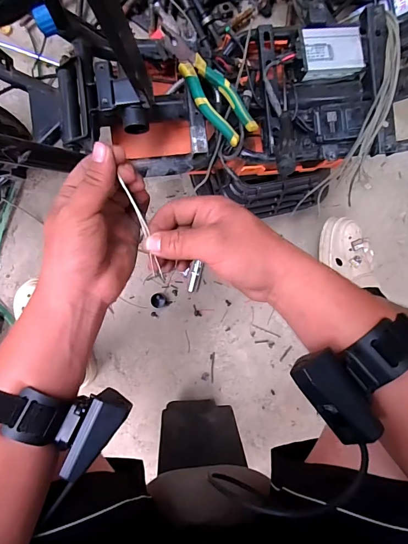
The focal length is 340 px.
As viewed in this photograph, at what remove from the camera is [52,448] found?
10.63 inches

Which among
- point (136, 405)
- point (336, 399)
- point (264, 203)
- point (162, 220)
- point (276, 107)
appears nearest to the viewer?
point (336, 399)

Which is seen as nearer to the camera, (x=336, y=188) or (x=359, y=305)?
(x=359, y=305)

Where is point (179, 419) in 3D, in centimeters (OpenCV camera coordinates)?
(-5.3, 31.9, 73.0)

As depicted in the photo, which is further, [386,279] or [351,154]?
[386,279]

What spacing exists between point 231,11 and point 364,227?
63.0 centimetres

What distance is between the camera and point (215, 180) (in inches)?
26.69

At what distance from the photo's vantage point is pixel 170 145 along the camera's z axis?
615 millimetres

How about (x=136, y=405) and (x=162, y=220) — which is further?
(x=136, y=405)

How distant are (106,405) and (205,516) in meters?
0.271

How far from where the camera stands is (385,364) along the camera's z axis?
245 mm

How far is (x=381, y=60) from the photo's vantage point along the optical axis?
1.751 feet

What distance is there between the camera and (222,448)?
2.179 ft

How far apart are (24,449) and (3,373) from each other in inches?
2.28

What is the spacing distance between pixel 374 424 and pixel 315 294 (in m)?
0.100

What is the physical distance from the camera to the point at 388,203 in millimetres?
877

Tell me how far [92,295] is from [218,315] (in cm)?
59.6

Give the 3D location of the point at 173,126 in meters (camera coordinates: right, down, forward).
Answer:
(-0.056, -0.266, 0.619)

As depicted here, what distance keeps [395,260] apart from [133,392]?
75.6cm

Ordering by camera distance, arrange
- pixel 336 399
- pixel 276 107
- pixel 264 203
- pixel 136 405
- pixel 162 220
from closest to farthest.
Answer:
pixel 336 399
pixel 162 220
pixel 276 107
pixel 264 203
pixel 136 405

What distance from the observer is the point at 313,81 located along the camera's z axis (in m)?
0.558

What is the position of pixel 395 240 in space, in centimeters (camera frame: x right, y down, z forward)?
(50.1, -8.2, 88.7)

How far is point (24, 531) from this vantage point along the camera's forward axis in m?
0.259
